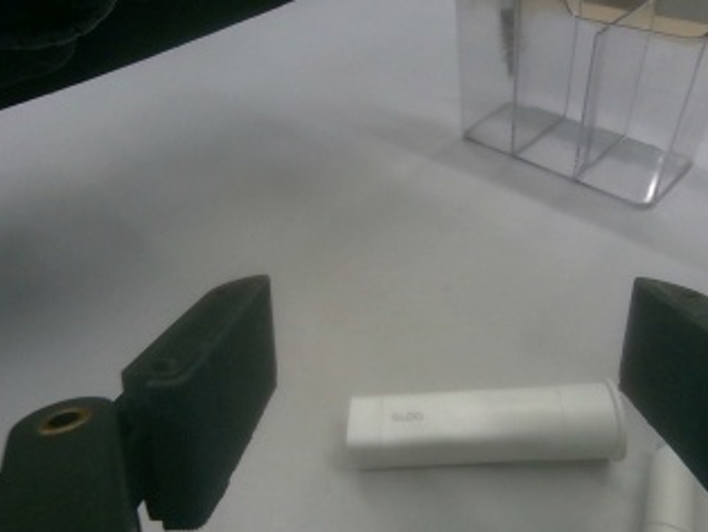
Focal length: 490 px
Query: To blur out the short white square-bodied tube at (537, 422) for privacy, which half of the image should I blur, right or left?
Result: right
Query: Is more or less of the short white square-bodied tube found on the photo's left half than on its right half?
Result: less
